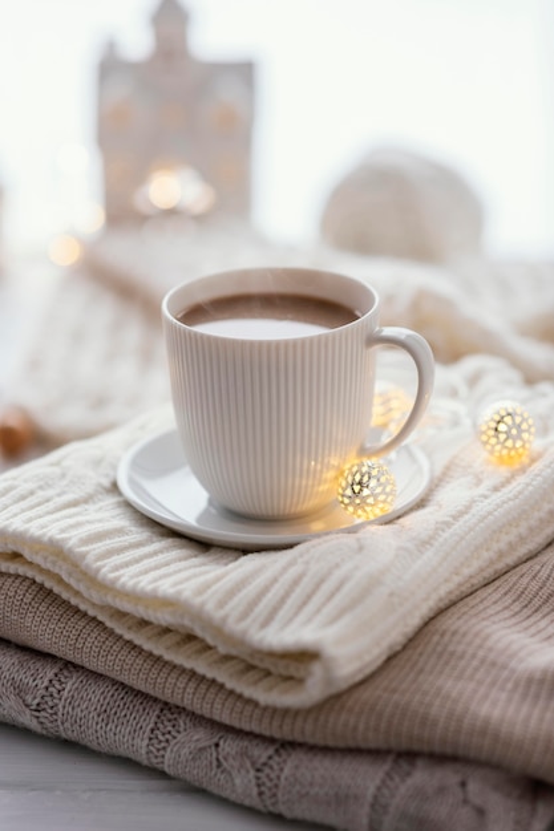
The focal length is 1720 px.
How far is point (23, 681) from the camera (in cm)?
74.8
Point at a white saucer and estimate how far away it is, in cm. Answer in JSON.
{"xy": [218, 526], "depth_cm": 78.1}
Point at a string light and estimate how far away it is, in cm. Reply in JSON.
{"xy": [506, 432], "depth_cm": 81.4}
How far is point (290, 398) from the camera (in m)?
0.75
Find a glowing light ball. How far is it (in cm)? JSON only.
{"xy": [367, 489], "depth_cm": 77.0}
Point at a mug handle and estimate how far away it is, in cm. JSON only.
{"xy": [423, 380], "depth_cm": 77.6}
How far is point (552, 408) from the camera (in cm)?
87.3
